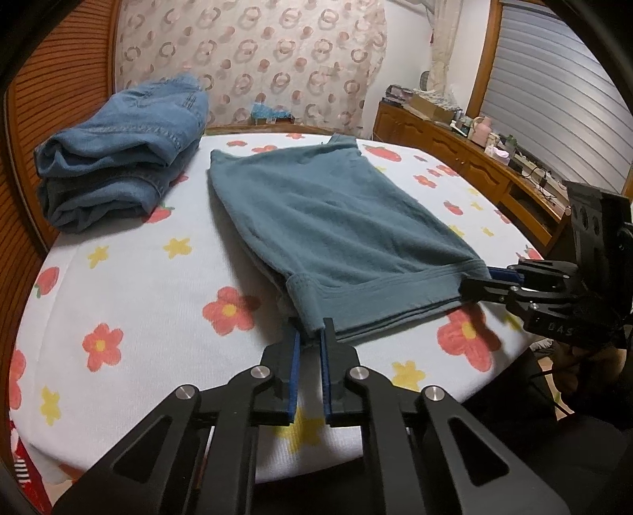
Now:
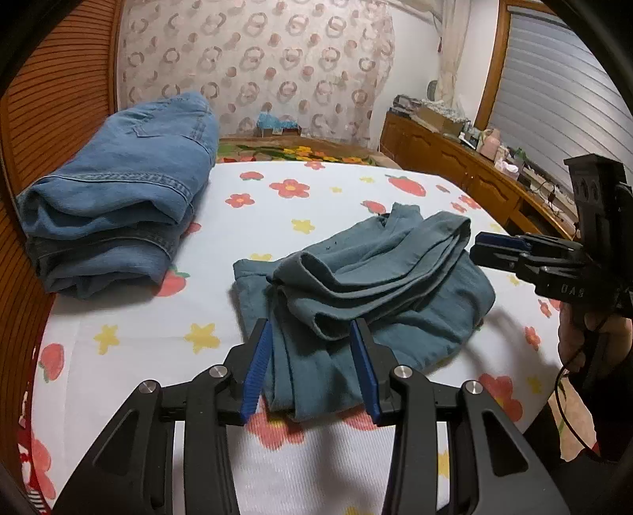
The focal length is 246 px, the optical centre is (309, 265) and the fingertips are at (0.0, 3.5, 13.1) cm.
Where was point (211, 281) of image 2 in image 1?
[192, 210]
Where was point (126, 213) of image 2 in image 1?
[127, 154]
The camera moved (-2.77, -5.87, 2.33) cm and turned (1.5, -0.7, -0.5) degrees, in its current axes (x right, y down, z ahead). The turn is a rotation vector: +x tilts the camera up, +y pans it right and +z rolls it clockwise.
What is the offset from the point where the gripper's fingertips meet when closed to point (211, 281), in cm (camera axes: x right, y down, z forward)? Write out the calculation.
In image 1: (192, 210)
Lens distortion: too large to triangulate
Depth ≈ 18.6 cm
Right of the camera ≈ -7.9 cm
Down from the camera ≈ 1.2 cm
Offset = (right, down, depth) - fingertips = (-7.9, 1.2, 18.6) - (0.0, 3.5, 13.1) = (-7.9, -2.3, 5.5) cm
Would closing now pinch that exact spot? no
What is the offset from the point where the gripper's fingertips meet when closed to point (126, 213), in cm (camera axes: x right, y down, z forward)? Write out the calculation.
In image 1: (127, 154)
Lens distortion: too large to triangulate
Depth ≈ 13.7 cm
Right of the camera ≈ -13.1 cm
Down from the camera ≈ -3.8 cm
Offset = (right, down, depth) - fingertips = (-13.1, -3.8, 13.7) - (0.0, 3.5, 13.1) = (-13.1, -7.3, 0.6) cm
Would closing now pinch that exact spot? no
